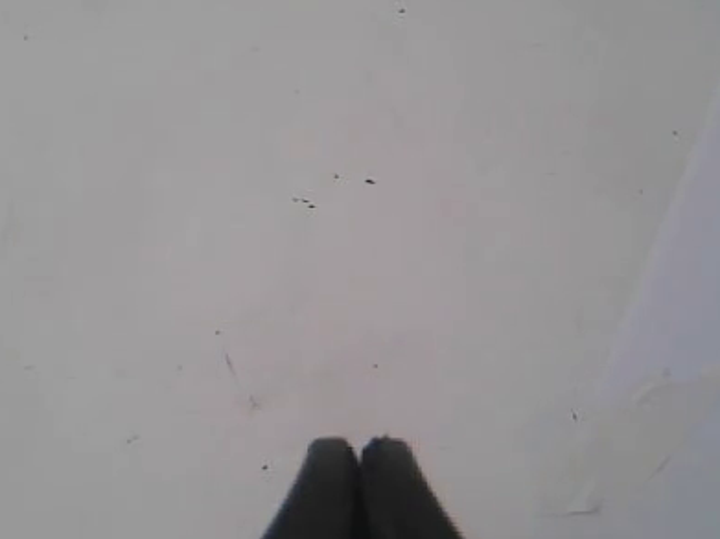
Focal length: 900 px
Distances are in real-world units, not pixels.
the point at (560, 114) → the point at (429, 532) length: 263 millimeters.
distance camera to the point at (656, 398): 253 millimeters.
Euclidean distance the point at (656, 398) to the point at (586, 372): 20 millimeters.
